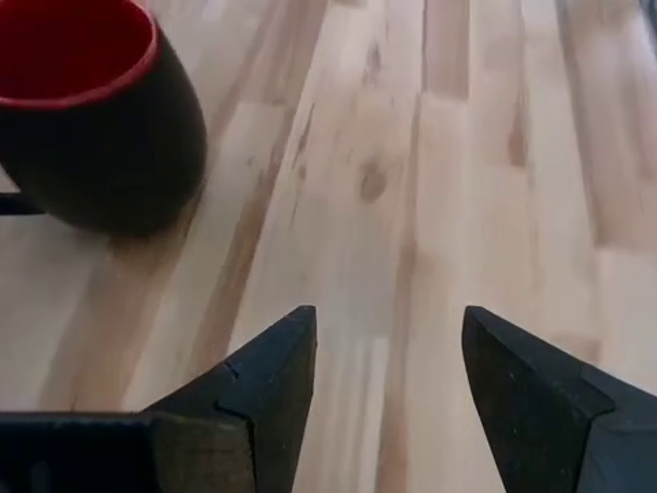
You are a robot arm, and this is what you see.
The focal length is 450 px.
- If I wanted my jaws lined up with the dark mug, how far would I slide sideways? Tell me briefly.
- Should be 0.127m to the left.
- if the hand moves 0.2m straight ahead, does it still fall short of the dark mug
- No.
